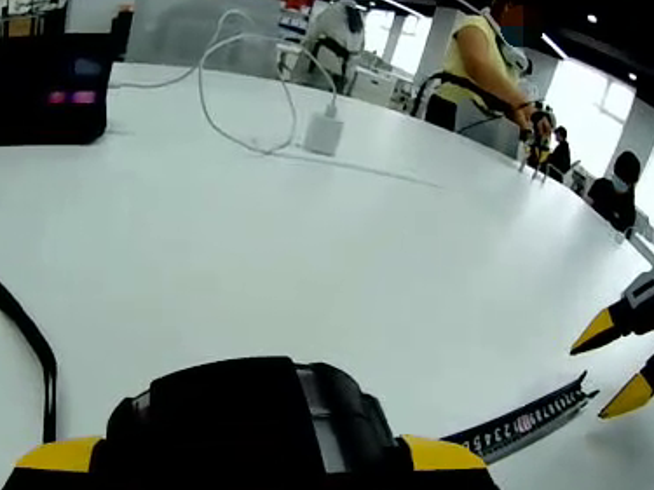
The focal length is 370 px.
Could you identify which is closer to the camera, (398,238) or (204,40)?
(398,238)

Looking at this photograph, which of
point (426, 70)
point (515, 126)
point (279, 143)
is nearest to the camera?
point (279, 143)

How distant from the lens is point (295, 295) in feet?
0.805

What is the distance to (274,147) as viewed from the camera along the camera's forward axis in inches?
18.83

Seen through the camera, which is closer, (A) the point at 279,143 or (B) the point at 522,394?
(B) the point at 522,394

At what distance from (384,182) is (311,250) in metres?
0.243

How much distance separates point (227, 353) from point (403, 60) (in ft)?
22.389

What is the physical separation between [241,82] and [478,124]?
40.13 inches

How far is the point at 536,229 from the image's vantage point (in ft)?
2.074

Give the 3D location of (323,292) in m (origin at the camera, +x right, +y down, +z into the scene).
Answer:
(-0.002, 0.033, 0.258)

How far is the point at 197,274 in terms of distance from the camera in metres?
0.229

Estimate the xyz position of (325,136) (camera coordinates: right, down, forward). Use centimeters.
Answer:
(0.1, -14.6, 48.4)

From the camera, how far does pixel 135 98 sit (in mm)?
523

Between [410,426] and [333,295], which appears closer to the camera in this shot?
[410,426]

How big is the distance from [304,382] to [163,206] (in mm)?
247

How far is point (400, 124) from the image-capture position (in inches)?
38.60

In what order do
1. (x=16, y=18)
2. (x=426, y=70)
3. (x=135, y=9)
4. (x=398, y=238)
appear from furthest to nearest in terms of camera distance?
1. (x=426, y=70)
2. (x=16, y=18)
3. (x=135, y=9)
4. (x=398, y=238)

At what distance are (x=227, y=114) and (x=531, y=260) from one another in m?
0.518

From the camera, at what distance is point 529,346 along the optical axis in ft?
0.965

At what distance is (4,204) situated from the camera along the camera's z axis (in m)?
0.214

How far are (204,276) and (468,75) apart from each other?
4.759 ft

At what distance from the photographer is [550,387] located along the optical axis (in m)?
0.254

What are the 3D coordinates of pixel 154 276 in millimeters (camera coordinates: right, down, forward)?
(-109, 19, 214)
